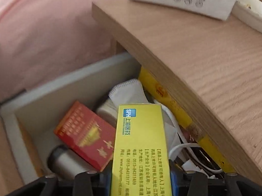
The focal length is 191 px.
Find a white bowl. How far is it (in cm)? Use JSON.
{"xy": [256, 14], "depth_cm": 21.1}
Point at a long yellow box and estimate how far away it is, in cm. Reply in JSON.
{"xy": [140, 150], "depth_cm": 12.3}
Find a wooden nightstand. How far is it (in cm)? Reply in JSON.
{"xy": [239, 76], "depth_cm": 16.0}
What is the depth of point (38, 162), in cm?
18.3
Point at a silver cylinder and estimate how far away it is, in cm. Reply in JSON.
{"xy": [62, 162], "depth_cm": 18.8}
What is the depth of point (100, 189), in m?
0.097
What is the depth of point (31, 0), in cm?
23.1
